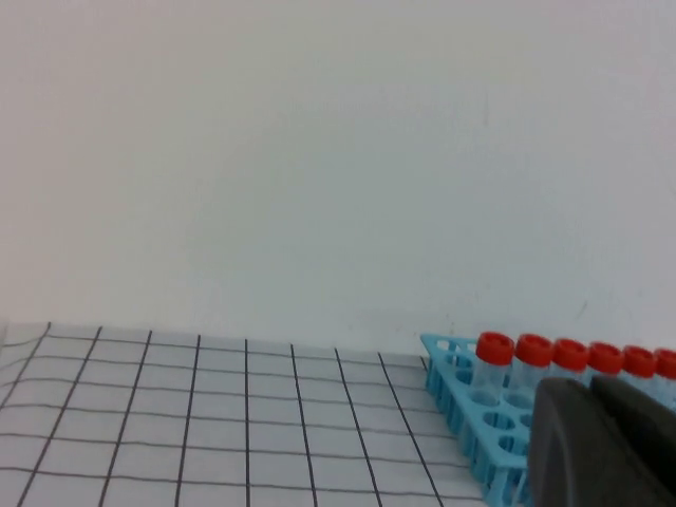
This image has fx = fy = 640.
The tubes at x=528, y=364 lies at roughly 51 centimeters from the camera.
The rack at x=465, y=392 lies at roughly 53 centimeters from the camera.
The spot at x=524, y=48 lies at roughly 60 centimeters from the camera.
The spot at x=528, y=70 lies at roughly 61 centimeters from the camera.
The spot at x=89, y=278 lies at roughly 60 centimeters from the camera.
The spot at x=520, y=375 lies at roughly 52 centimeters from the camera.
